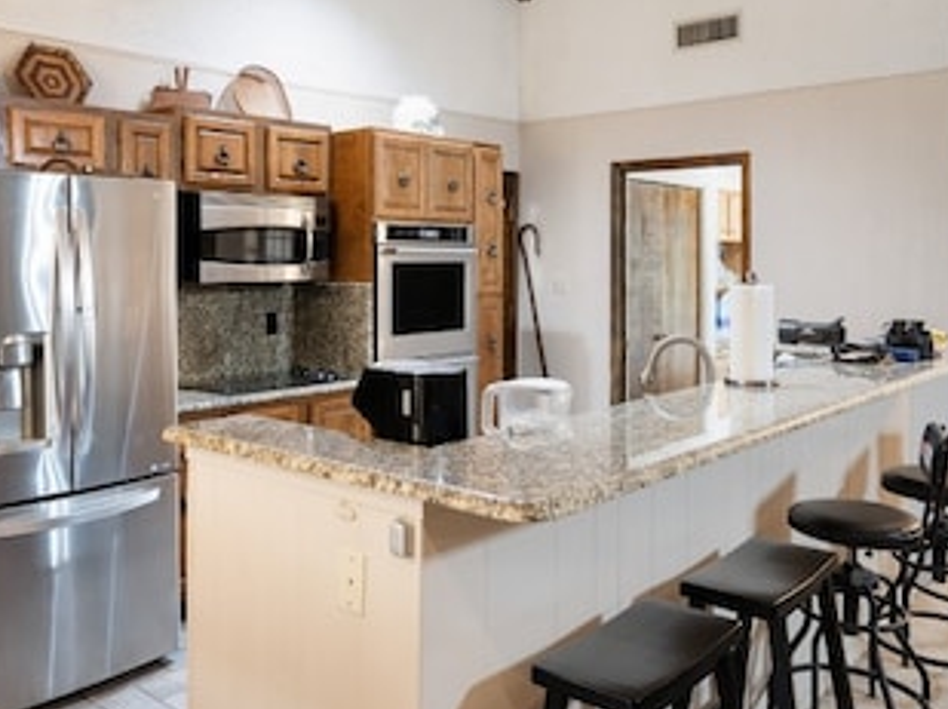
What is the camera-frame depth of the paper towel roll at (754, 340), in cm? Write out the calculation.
Edges: (751, 282), (751, 386)
True size across the view ≈ 33.2 cm
Size in the image = 386 − 282 = 104 px
Focal length ≈ 940 px
Distance from the camera = focal length × true size / size in the image = 940 × 33.2 / 104 = 300.1 cm
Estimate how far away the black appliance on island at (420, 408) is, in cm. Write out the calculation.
Edges: (351, 402), (473, 402)
True size across the view ≈ 26.0 cm
Size in the image = 473 − 351 = 122 px
Distance from the camera = focal length × true size / size in the image = 940 × 26.0 / 122 = 200.3 cm
